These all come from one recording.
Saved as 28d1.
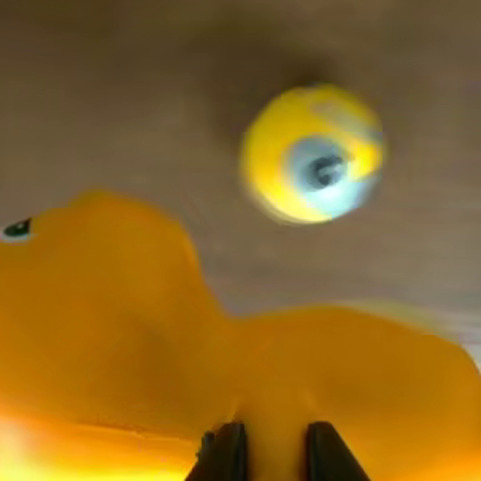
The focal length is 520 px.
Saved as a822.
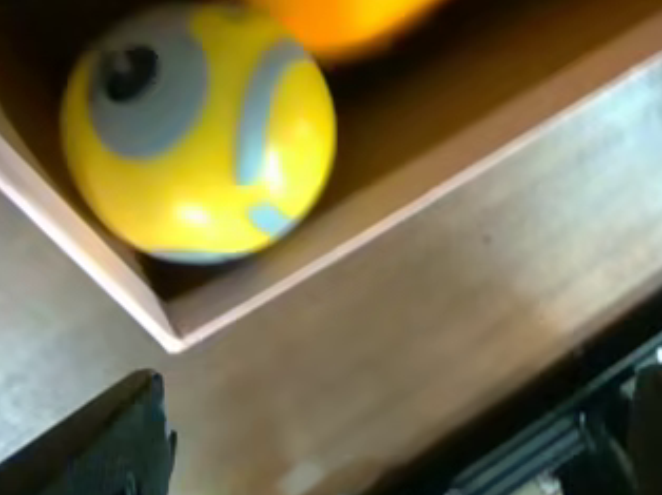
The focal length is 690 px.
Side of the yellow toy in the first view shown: right.
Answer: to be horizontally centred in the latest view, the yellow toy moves right.
